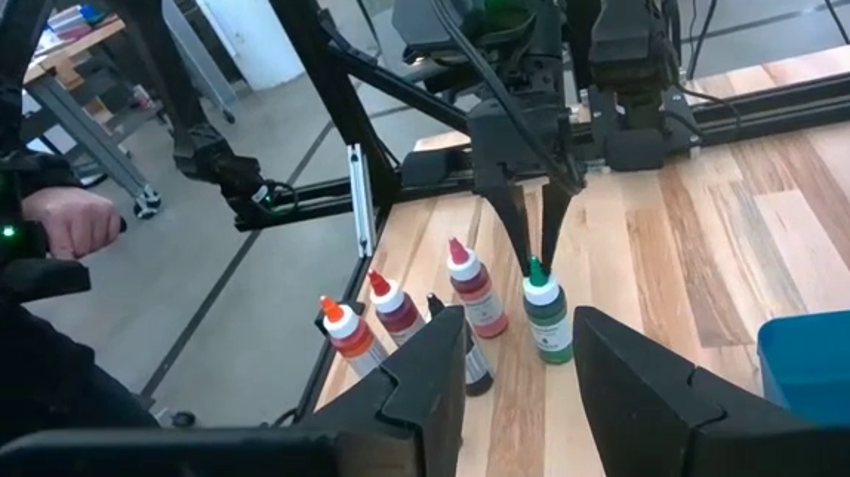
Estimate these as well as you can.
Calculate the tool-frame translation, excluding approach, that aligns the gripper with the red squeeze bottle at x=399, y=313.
left 7.7cm and down 15.4cm
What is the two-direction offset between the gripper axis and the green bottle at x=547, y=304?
right 4.7cm and down 12.4cm
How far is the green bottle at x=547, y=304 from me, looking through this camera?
37.9cm
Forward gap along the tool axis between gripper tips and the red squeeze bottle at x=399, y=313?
28.3cm
